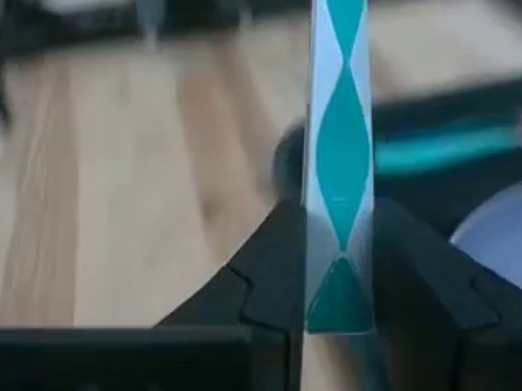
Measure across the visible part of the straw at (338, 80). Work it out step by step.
True size ≈ 1.1 cm
Edges: (311, 80), (369, 80)
Size in the image = 369 - 311 = 58 px
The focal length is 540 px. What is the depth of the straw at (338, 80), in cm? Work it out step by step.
Distance from the camera = focal length × true size / size in the image = 540 × 1.1 / 58 = 10.2 cm
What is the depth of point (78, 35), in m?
0.59
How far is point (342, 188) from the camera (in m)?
0.10
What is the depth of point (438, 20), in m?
0.62
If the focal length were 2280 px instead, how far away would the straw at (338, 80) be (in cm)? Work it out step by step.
Distance from the camera = focal length × true size / size in the image = 2280 × 1.1 / 58 = 43.2 cm
